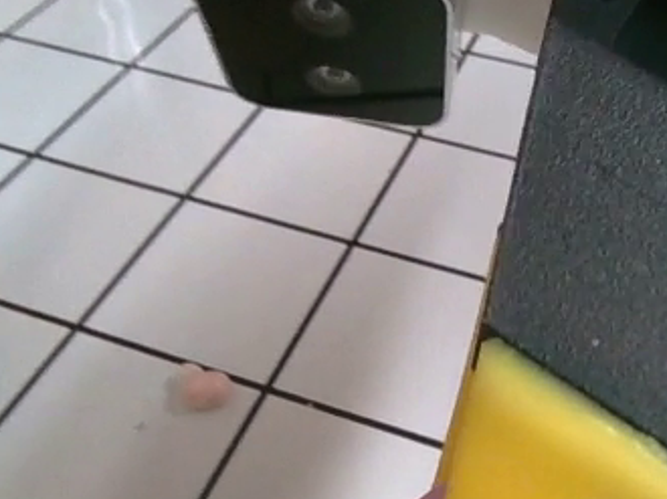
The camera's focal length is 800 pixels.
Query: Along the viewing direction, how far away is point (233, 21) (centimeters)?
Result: 13.5 cm
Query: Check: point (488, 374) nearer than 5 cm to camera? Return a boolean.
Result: false
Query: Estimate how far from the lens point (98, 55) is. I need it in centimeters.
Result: 56.3 cm
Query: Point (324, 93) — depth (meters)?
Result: 0.149 m
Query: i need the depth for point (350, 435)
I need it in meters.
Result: 0.341 m
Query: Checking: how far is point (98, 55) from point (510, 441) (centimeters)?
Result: 54.2 cm
